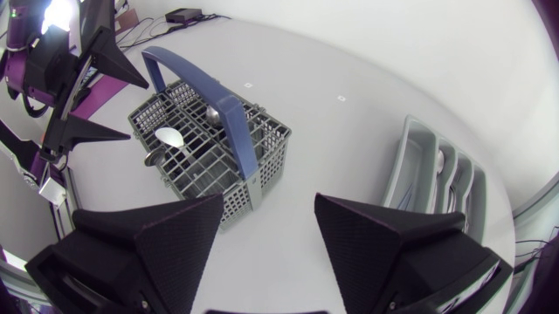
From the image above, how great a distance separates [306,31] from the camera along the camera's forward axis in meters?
0.670

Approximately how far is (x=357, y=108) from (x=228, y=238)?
393mm

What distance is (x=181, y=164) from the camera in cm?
20.8

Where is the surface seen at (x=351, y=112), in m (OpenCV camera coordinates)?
(0.186, -0.081, 0.432)

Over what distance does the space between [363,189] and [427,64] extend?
49.0 centimetres

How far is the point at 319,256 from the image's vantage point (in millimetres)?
255

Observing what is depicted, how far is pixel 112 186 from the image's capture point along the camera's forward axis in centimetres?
30.9

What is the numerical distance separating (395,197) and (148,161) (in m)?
0.382

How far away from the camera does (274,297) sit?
0.220 meters

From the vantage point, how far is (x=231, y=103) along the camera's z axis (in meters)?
0.138

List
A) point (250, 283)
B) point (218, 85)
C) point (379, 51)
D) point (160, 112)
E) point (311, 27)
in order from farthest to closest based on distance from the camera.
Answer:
1. point (311, 27)
2. point (379, 51)
3. point (160, 112)
4. point (250, 283)
5. point (218, 85)

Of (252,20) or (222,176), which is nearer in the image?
(222,176)

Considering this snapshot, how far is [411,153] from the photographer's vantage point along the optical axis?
361 mm

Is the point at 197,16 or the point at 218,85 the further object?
the point at 197,16

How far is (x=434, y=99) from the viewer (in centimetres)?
49.2

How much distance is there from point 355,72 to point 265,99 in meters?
0.305

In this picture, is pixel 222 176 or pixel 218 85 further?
pixel 222 176

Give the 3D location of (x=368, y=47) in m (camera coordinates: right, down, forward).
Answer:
(0.329, -0.340, 0.558)

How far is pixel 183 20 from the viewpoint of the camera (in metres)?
0.800

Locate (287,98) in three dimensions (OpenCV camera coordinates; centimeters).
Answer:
(3.8, -11.4, 45.3)

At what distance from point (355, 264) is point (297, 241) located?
226 millimetres

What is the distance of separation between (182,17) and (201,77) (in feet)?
3.200

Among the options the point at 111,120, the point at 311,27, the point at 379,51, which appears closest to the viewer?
the point at 111,120
